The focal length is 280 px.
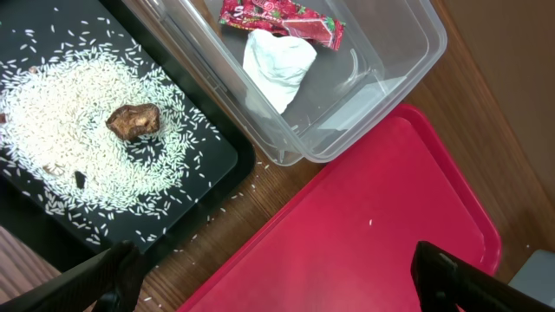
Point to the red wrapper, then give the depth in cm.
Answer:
[282, 20], 29.9 cm

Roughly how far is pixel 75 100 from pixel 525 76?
0.621 meters

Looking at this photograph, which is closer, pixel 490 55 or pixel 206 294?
pixel 206 294

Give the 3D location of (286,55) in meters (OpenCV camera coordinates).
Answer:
(0.009, -0.101, 0.280)

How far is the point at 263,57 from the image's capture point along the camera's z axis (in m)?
0.284

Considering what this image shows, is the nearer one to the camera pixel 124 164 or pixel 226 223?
pixel 124 164

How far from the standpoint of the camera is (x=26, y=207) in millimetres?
244

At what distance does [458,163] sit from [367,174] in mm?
159

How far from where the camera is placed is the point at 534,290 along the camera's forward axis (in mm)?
412

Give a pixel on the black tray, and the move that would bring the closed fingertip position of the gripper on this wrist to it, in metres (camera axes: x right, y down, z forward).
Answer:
(209, 156), offset (-0.071, -0.034, 0.199)

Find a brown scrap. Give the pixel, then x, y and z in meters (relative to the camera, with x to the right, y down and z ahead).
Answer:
(133, 120), at (-0.130, -0.033, 0.252)

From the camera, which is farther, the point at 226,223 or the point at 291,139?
the point at 226,223

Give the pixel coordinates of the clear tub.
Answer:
[381,79]

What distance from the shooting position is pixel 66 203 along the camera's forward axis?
0.254m

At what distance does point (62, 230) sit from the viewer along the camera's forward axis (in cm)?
25.4

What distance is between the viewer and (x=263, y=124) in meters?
0.296

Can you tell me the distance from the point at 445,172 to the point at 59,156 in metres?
0.453

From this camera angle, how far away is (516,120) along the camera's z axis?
444 millimetres

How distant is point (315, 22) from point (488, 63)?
0.302 meters

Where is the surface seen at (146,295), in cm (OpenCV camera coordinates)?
(-13.2, 13.9, 27.8)

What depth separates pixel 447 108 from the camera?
0.397m
